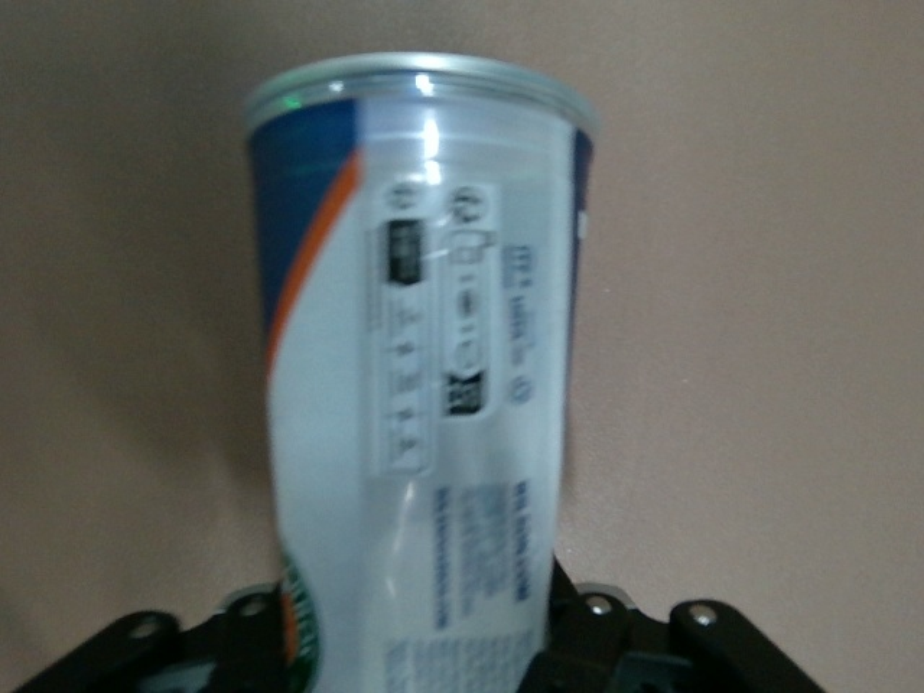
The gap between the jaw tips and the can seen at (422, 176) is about 11.5 cm.
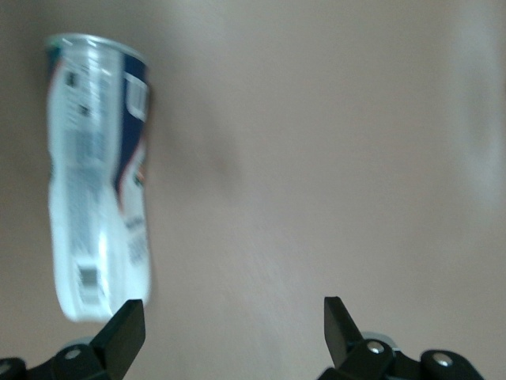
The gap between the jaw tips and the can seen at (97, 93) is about 17.6 cm.
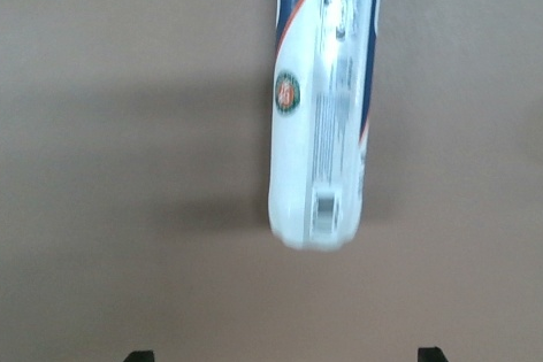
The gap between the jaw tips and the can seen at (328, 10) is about 21.2 cm.
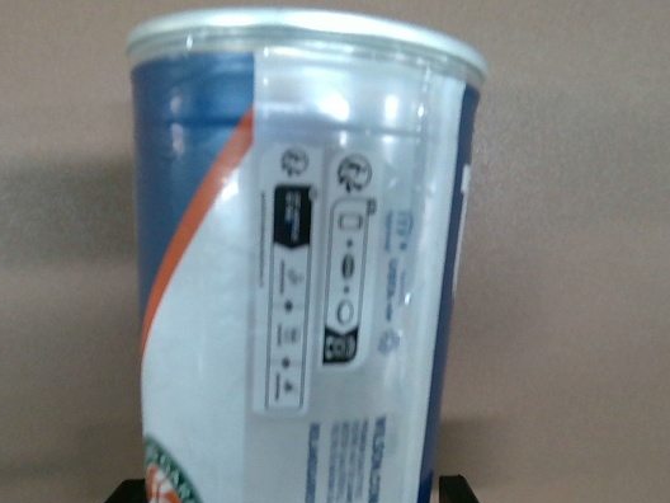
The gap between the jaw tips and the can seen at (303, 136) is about 11.9 cm.
